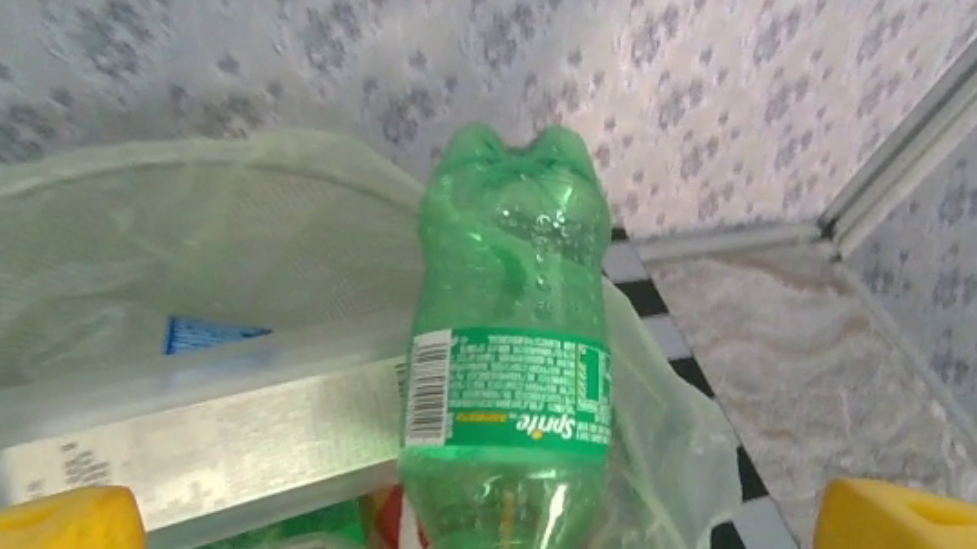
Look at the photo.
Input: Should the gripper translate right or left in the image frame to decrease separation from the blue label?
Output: Left.
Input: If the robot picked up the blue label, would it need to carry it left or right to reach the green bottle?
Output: Right.
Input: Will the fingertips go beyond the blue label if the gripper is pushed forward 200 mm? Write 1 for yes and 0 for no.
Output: 1
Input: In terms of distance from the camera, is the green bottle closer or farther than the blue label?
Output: Closer.
